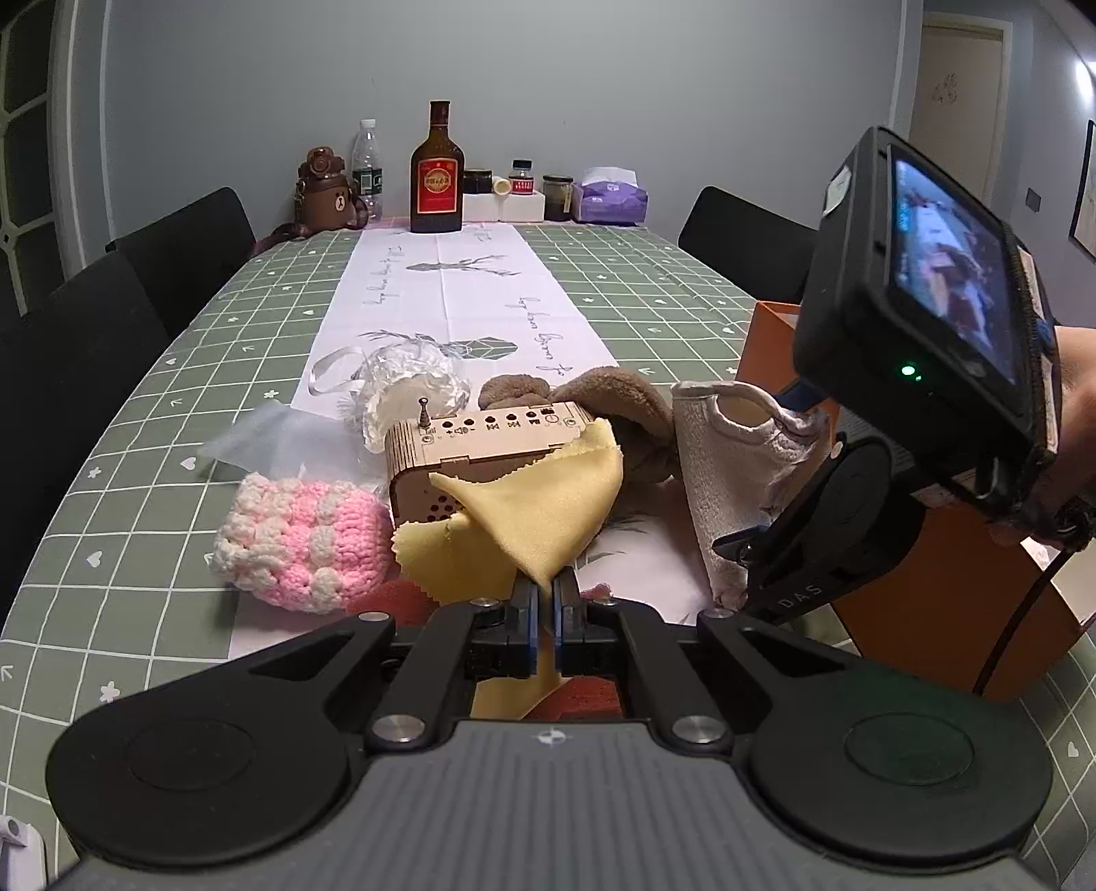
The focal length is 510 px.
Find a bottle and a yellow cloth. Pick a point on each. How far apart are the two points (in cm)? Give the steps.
Bottle: at (436, 162), depth ≈ 78.0 cm
Yellow cloth: at (534, 518), depth ≈ 14.8 cm
Offset in the image plane ≈ 57.3 cm
Depth offset = 78.0 − 14.8 = 63.2 cm
Total distance = √(offset in the image plane² + depth offset²) = √(57.3² + 63.2²) = 85.3 cm
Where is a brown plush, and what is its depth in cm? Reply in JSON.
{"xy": [614, 394], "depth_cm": 26.0}
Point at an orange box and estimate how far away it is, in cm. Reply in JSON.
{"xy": [933, 617], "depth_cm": 18.8}
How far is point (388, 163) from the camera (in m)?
0.89
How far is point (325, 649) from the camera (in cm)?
8.4
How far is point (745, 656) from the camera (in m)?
0.08
